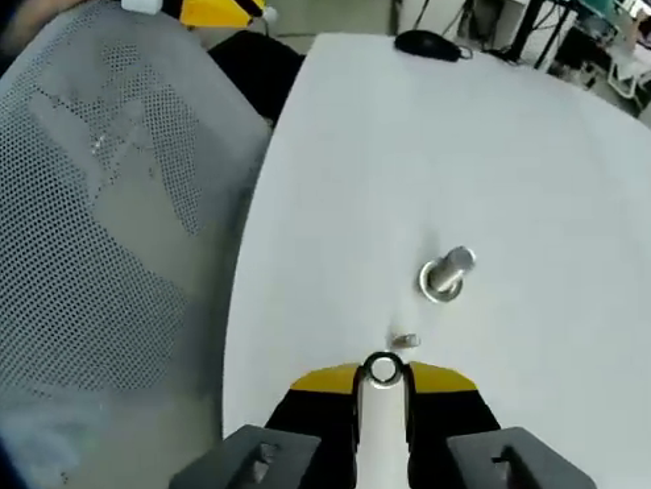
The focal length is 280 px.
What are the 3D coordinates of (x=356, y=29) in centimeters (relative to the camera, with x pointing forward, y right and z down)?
(186.1, 17.8, -183.1)

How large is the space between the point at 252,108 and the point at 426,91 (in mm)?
226

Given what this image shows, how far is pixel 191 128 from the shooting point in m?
0.22

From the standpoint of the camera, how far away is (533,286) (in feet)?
0.69

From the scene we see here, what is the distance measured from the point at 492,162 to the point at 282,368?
30.0 centimetres

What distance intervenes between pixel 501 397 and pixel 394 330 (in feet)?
0.38

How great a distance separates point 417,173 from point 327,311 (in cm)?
16.2

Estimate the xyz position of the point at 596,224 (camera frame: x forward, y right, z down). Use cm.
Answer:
(22.4, 33.1, -2.4)

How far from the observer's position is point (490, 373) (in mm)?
186

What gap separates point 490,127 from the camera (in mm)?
288

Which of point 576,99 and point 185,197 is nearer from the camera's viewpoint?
point 185,197

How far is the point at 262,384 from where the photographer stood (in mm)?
202

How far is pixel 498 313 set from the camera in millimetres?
204

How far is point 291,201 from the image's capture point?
264mm

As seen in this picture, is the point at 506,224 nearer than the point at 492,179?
Yes

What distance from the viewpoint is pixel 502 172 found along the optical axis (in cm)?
26.0

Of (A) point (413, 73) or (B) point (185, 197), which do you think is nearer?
(B) point (185, 197)
